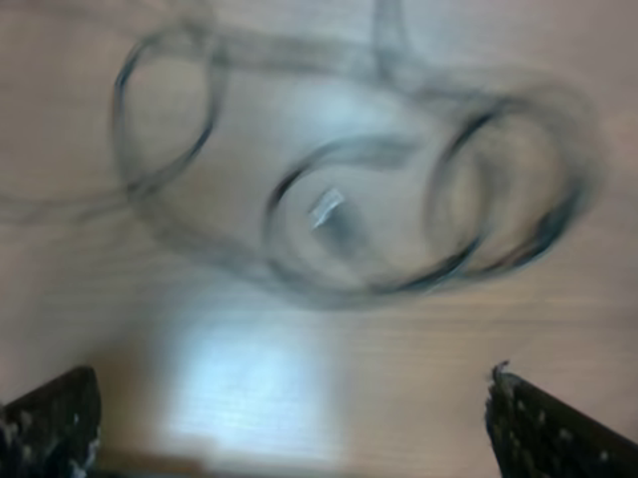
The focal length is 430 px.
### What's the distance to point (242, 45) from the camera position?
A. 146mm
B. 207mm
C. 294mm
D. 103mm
C

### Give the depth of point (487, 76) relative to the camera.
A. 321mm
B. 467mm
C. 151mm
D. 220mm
A

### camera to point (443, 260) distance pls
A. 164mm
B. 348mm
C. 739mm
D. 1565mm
B

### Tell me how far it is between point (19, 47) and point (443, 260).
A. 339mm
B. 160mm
A

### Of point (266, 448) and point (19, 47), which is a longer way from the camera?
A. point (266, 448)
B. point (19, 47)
A

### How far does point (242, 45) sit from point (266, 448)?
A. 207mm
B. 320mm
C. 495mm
B

